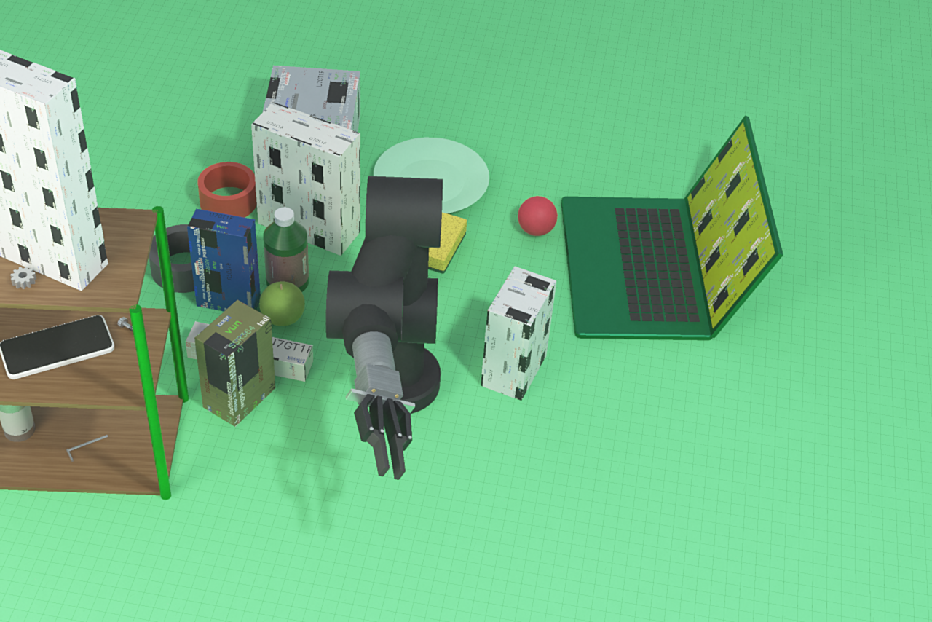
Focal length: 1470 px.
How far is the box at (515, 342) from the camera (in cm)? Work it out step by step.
Real size ≈ 19.5 cm
Edge pixels: (508, 395), (525, 270)
Size in pixels = √((525 - 508)² + (395 - 270)²) = 126 px
Depth = focal length · real size / size in pixels = 1470 · 19.5 / 126 = 227.5 cm
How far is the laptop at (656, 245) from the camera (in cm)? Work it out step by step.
Real size ≈ 35.2 cm
Edge pixels: (568, 267), (773, 216)
Size in pixels = √((773 - 568)² + (267 - 216)²) = 211 px
Depth = focal length · real size / size in pixels = 1470 · 35.2 / 211 = 245.2 cm
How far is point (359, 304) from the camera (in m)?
1.977
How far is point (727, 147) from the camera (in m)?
2.434
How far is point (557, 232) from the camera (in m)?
2.476
